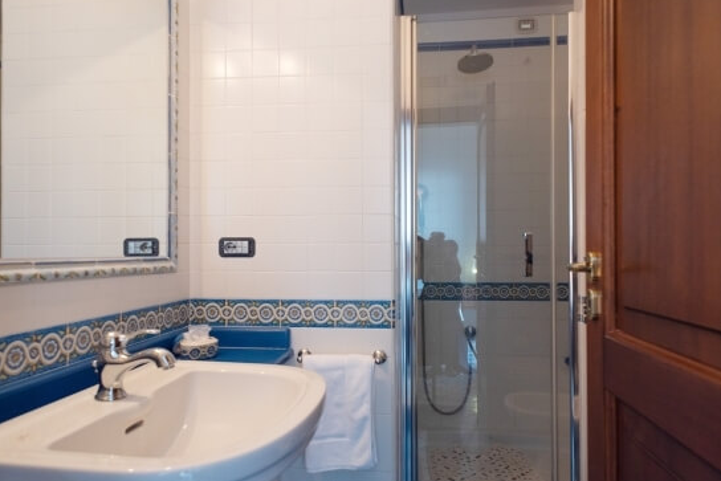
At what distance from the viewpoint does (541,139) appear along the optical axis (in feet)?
6.59

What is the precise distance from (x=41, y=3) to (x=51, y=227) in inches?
20.6

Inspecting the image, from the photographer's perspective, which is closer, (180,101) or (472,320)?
(180,101)

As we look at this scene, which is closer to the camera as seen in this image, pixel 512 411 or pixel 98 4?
pixel 98 4

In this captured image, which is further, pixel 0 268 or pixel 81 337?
pixel 81 337

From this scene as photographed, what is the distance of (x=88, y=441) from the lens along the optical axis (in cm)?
71

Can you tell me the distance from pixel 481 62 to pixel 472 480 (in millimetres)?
2089

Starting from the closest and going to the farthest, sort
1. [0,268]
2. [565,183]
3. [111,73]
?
[0,268] → [111,73] → [565,183]

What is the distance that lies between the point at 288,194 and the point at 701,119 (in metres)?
1.20

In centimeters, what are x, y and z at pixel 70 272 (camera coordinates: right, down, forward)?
(-69, 8, 94)

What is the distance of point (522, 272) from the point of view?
213 cm

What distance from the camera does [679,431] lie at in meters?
0.56

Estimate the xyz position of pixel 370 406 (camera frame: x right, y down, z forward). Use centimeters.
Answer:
(4, 58, 139)

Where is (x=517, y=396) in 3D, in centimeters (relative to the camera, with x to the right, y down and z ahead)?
(84, 84, 212)

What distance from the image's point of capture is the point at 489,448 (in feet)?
6.78

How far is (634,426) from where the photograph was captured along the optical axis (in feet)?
2.30

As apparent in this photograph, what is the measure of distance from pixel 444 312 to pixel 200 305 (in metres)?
1.28

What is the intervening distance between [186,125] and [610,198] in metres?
1.39

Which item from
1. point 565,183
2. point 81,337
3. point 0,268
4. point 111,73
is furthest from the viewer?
point 565,183

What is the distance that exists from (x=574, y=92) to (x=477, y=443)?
177cm

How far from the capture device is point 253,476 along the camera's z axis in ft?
1.98

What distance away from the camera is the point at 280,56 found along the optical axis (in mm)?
1500

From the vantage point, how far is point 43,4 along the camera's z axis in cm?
94
